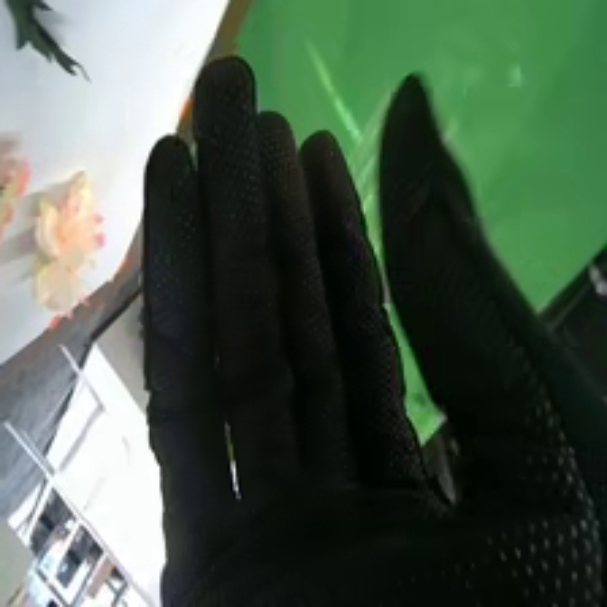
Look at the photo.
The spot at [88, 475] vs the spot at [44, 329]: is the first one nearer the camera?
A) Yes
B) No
B

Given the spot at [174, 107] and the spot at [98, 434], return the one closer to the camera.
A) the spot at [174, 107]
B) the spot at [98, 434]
A

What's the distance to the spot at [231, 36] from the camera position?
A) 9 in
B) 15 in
B

